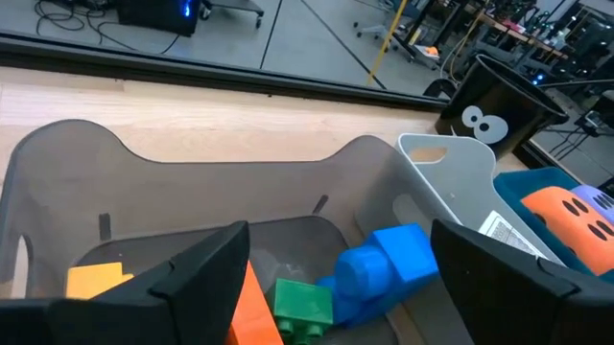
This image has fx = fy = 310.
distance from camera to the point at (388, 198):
225 millimetres.
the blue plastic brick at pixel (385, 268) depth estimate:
166 millimetres.
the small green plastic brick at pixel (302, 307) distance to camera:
165 millimetres.
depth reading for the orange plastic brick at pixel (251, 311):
147 millimetres.
